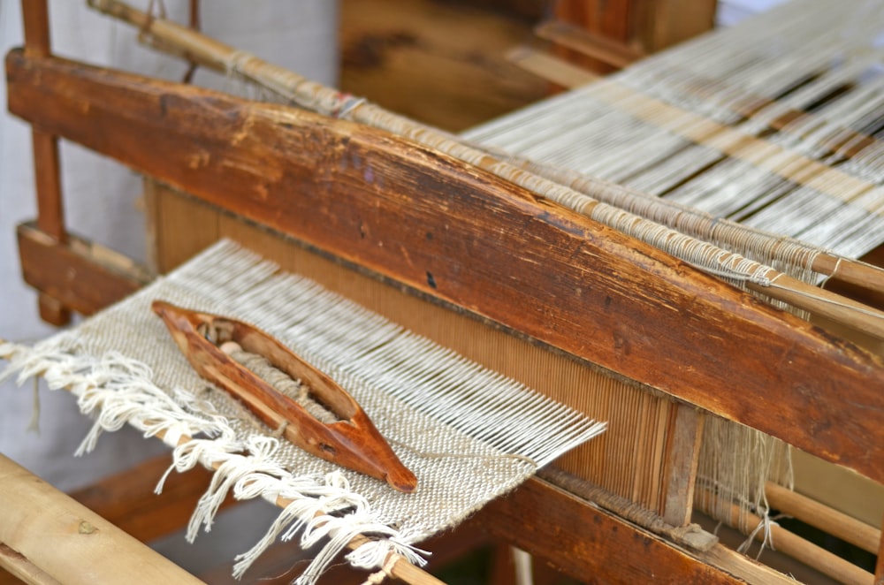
depth reading for the vertical wooden post near 682,464 ... 4.7 feet.
distance camera to the point at 850,433 ... 4.2 feet.
the point at 778,410 z distance from camera ... 4.3 feet.
